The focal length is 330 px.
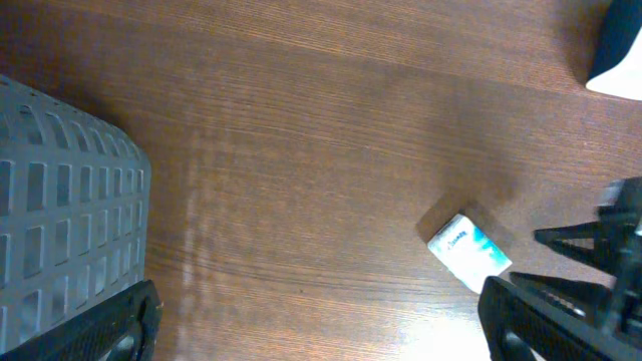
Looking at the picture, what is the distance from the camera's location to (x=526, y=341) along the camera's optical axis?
72 millimetres

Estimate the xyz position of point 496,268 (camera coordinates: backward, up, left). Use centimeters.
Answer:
(-35.5, -9.6, -19.0)

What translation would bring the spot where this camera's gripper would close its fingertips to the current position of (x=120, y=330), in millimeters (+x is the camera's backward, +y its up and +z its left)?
(16, -3, 48)

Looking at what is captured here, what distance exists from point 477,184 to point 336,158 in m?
0.170

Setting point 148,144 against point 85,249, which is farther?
point 148,144

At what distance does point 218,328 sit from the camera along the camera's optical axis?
371 mm

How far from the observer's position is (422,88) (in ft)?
1.245

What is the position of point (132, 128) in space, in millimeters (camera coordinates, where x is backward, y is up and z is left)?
(-364, 59, 213)

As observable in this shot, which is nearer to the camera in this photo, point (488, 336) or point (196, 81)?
point (488, 336)

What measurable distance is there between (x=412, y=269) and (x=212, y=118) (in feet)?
0.948

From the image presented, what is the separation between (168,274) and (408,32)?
0.392m

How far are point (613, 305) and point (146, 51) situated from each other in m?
0.487

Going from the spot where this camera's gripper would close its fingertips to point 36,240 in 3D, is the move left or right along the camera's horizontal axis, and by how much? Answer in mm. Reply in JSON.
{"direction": "left", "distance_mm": 158}

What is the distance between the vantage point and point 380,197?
0.378 meters

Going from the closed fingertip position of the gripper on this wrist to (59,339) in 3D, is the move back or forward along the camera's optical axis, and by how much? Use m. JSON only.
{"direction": "back", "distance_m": 0.032}

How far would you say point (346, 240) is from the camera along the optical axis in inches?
14.83

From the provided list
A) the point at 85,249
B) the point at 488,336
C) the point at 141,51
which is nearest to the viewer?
the point at 488,336

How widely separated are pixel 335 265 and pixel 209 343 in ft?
0.558

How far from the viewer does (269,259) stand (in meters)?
0.373

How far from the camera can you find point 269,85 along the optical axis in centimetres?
37.1

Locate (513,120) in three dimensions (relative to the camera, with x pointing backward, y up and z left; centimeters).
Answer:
(-38.5, 7.2, -22.7)

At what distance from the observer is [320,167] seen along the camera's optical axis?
14.74 inches

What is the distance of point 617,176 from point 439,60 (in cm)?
26.0

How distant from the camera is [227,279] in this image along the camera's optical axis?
1.216 ft

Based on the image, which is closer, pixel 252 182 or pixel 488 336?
pixel 488 336

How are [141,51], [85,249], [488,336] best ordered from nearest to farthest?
[488,336]
[85,249]
[141,51]

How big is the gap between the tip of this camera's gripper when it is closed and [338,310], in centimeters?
30.6
